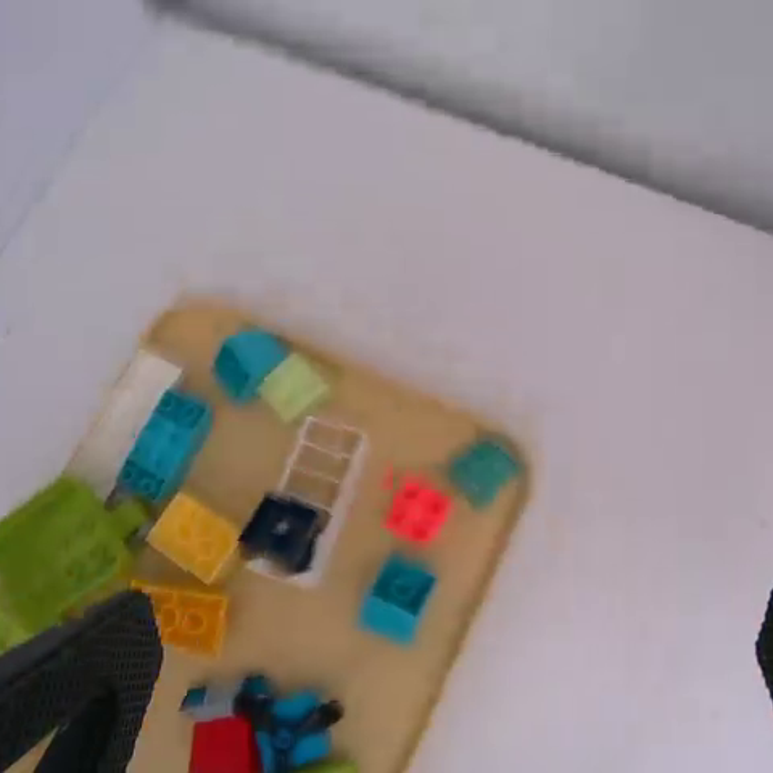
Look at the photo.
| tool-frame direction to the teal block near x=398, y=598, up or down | down |
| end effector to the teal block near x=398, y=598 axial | 7.6 in |
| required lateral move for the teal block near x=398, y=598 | left |
